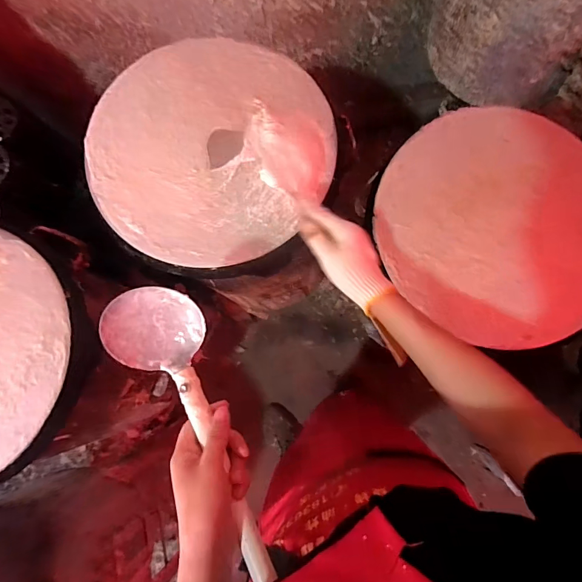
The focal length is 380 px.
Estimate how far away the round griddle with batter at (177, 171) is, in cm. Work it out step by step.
Edge pixels: (84, 153), (336, 153)
Real span ≈ 38.4 cm
Span in pixels = 336 - 84 = 252 px
Distance = focal length × real span / span in pixels = 380 × 38.4 / 252 = 57.9 cm
